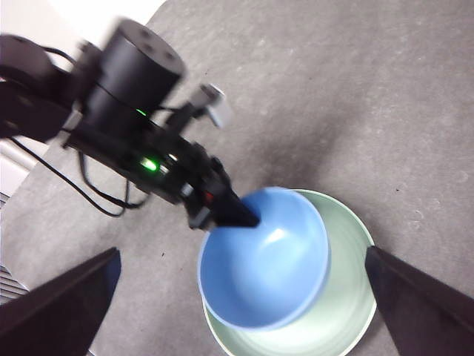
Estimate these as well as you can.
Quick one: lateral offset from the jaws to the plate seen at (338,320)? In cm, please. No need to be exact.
Right by 9 centimeters.
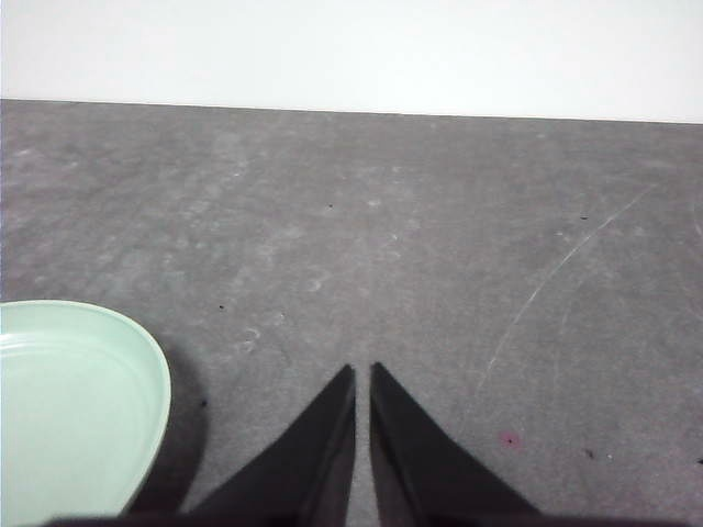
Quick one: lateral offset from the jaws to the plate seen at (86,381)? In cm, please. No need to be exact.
Left by 15 centimeters.
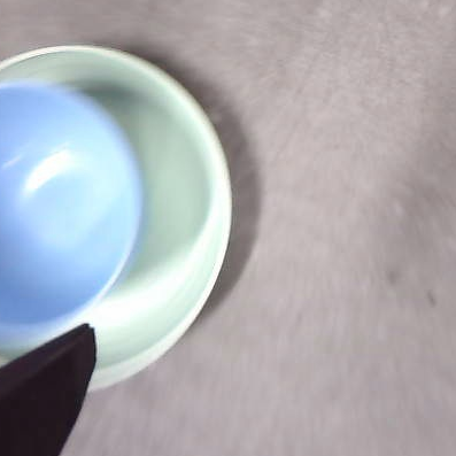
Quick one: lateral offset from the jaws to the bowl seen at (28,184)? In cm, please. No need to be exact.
Left by 16 centimeters.
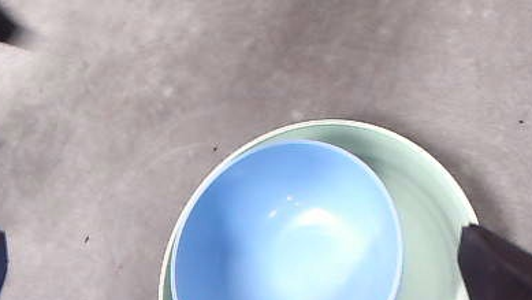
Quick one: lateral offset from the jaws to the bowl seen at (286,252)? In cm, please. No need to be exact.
Right by 3 centimeters.
